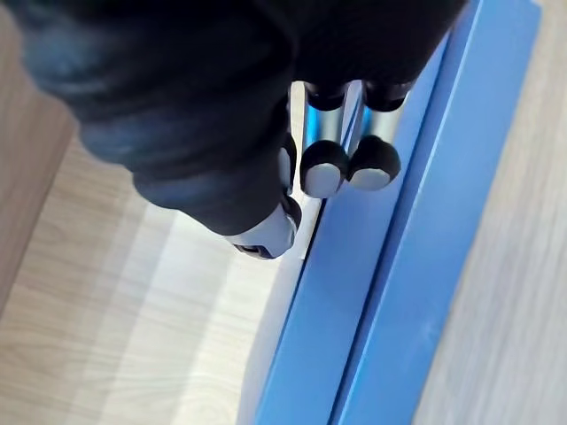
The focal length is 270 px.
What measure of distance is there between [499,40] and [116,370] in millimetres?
396

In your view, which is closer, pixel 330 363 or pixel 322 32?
pixel 322 32

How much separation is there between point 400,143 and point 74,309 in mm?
341

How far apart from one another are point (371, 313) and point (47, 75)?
0.461ft

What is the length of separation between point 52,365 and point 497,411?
382 mm

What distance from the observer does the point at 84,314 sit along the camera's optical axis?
0.286 m

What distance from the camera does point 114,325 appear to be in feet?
0.946

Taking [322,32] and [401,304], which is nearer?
[322,32]

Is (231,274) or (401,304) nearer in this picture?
(401,304)

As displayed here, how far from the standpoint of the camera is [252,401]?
0.148m

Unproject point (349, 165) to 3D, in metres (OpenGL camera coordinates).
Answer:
(0.031, 0.025, -0.114)

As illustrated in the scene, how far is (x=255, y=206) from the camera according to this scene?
7.4 centimetres

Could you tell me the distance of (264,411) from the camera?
133 mm

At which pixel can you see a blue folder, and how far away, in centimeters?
[399, 266], 12.9 centimeters

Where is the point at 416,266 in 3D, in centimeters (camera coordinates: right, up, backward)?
(6.8, -2.1, -12.9)

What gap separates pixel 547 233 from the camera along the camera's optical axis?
5.19 inches

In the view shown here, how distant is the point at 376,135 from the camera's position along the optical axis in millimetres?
116

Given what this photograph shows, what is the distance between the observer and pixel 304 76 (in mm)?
79
